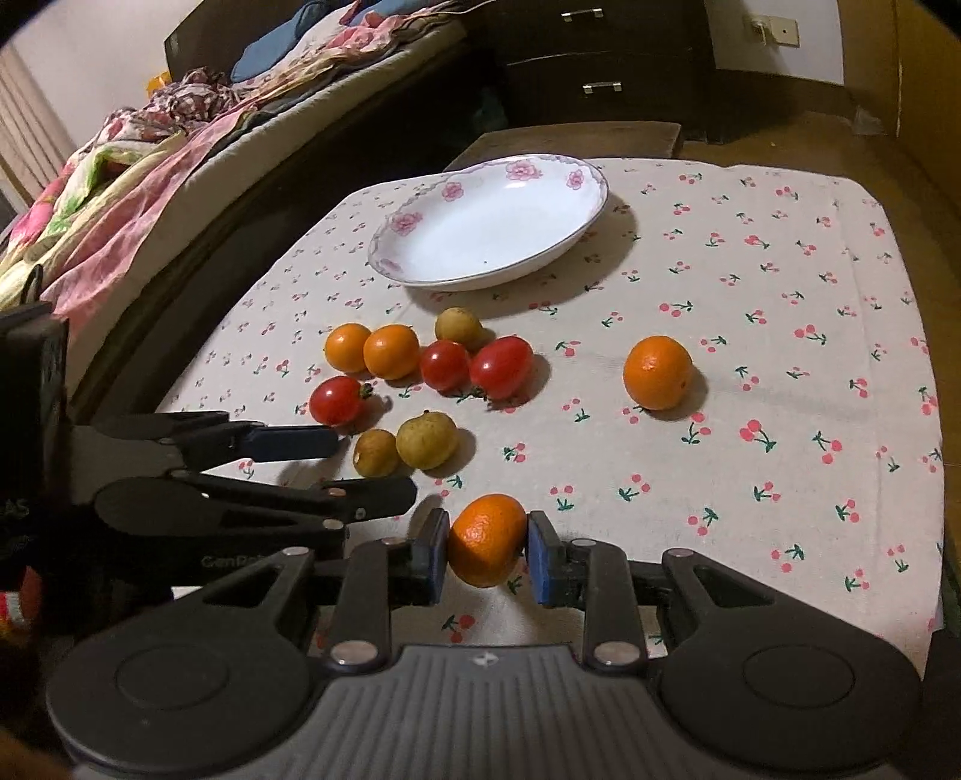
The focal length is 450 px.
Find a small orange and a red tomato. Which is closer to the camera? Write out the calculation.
Small orange: at (659, 369), depth ≈ 18.7 cm
Red tomato: at (502, 366), depth ≈ 22.9 cm
Comparison: 18.7 < 22.9
Closer to the camera: small orange
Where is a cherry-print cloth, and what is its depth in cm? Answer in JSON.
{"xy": [799, 467], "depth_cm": 16.5}
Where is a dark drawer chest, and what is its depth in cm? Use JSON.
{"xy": [572, 60], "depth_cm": 79.9}
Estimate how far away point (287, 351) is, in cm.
34.3
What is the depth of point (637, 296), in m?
0.26
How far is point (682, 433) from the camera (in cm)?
19.6
